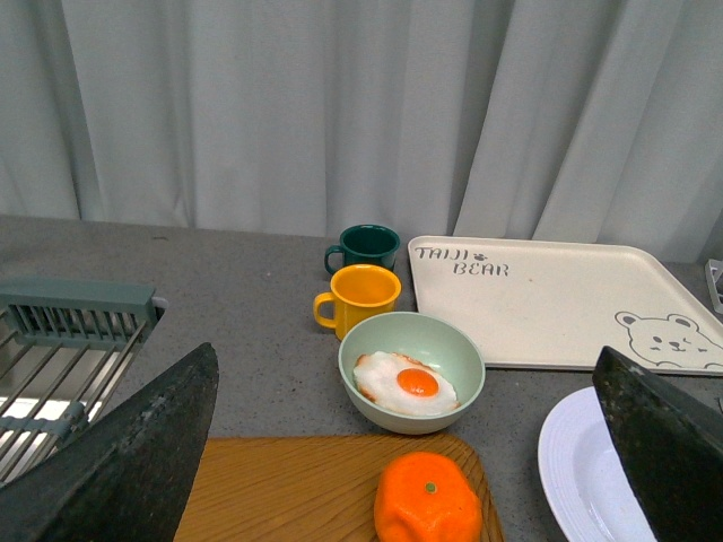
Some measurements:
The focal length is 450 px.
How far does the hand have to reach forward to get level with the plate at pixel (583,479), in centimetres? 15.3 centimetres
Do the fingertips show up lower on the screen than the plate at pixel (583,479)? no
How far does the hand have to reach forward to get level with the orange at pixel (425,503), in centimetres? 9.7 centimetres
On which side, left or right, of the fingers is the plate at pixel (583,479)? right
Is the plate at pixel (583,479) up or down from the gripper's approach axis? down
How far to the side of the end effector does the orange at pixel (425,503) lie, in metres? 0.031 metres to the right
